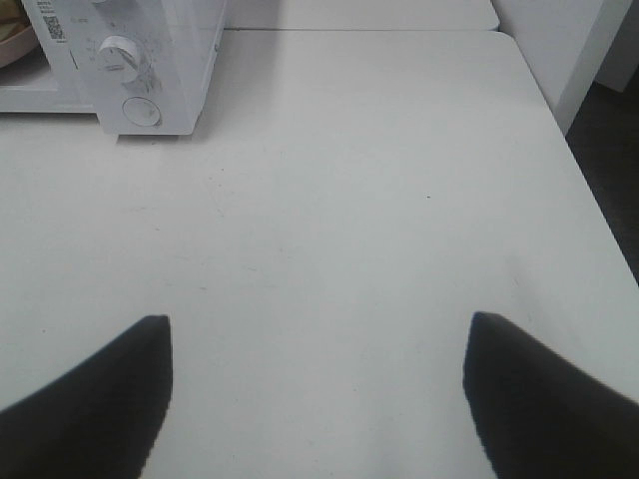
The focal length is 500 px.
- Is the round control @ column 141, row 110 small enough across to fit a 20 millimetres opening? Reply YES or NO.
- NO
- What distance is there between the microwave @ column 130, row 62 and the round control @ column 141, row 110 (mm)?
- 67 millimetres
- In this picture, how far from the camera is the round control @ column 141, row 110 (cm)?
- 49.6 centimetres
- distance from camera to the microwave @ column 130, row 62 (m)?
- 0.437 metres
